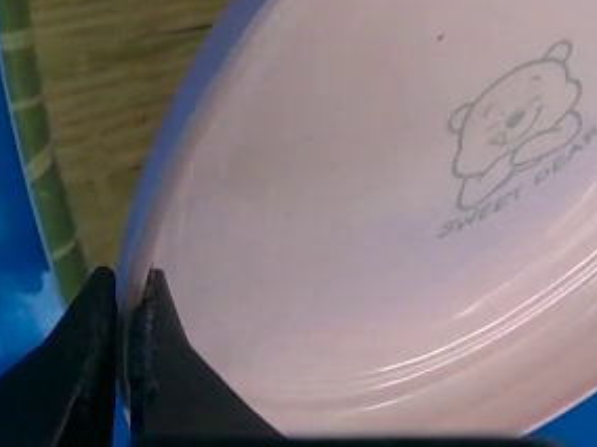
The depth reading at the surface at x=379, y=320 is 20.6 cm.
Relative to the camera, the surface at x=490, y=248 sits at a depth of 21.3 cm.
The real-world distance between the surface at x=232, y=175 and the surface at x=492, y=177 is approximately 7.2 cm.
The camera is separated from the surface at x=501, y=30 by 16.2 cm.
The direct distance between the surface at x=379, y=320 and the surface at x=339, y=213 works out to 4.4 cm.
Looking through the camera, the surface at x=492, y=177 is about 19.3 cm away.
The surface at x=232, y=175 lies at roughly 14.7 cm from the camera.
